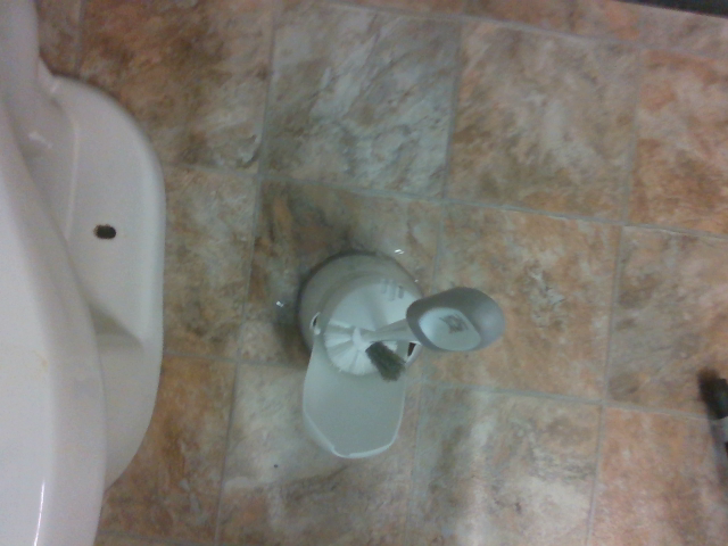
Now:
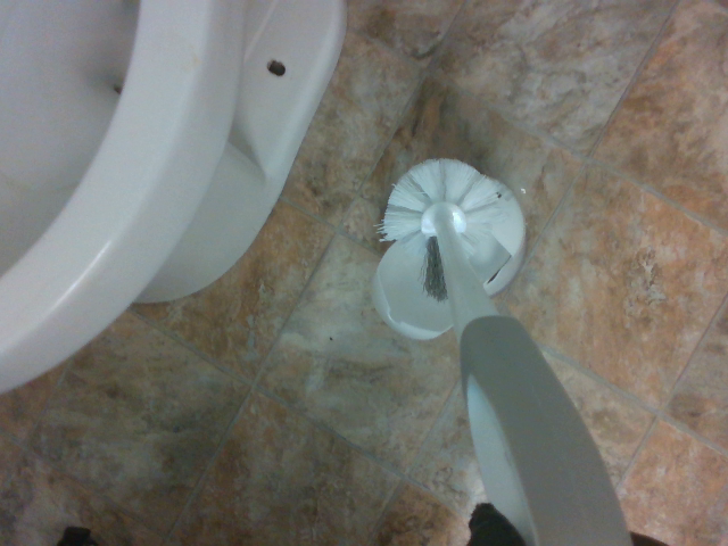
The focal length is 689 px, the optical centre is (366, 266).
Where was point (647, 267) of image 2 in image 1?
[537, 277]
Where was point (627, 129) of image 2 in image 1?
[466, 160]
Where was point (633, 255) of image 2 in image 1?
[520, 271]
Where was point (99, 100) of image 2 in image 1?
out of view
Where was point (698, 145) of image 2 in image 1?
[534, 150]
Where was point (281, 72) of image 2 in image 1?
[112, 234]
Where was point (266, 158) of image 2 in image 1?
[135, 324]
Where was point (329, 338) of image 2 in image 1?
[273, 466]
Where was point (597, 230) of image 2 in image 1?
[480, 261]
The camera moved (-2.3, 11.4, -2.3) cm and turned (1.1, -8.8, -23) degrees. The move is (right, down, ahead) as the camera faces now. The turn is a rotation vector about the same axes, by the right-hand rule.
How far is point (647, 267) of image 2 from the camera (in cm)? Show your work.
In image 1: (537, 277)
Lens distortion: small
Corrected for the turn = (537, 277) rotated by (-1.1, 8.8, 23) degrees = (630, 382)
Disparity in y = 382 − 267 = 115 px
Pixels from centre = 382 − 266 = 116 px
Depth = (focal length × move down − pixels from centre × move ahead) ÷ disparity = (689 × 11.4 − 116 × (-2.3)) ÷ 115 = (7854.6 − (-266.8)) ÷ 115 = 8121.4 ÷ 115 = 70.6 cm
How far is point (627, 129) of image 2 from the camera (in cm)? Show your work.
In image 1: (466, 160)
Lens distortion: small
Corrected for the turn = (466, 160) rotated by (-1.1, 8.8, 23) degrees = (607, 240)
Disparity in y = 240 − 129 = 111 px
Pixels from centre = 240 − 266 = -26 px
Depth = (focal length × move down − pixels from centre × move ahead) ÷ disparity = (689 × 11.4 − (-26) × (-2.3)) ÷ 111 = (7854.6 − 59.8) ÷ 111 = 7794.8 ÷ 111 = 70.2 cm
